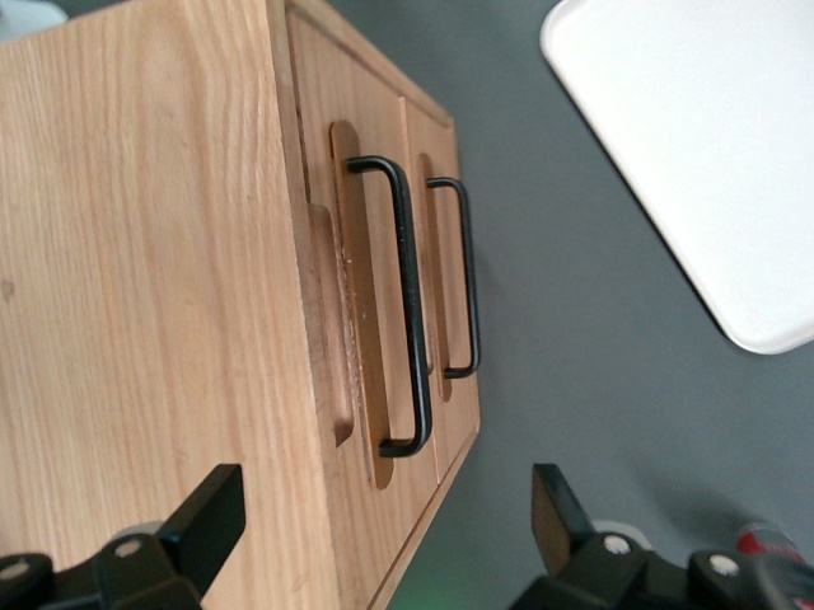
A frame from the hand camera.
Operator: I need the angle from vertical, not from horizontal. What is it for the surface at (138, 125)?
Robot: Approx. 87°.
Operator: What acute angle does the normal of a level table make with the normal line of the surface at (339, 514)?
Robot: Approx. 88°.
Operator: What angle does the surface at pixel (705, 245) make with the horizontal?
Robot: Approx. 1°.
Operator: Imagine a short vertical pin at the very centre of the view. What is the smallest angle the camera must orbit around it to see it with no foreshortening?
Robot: Approx. 68°.
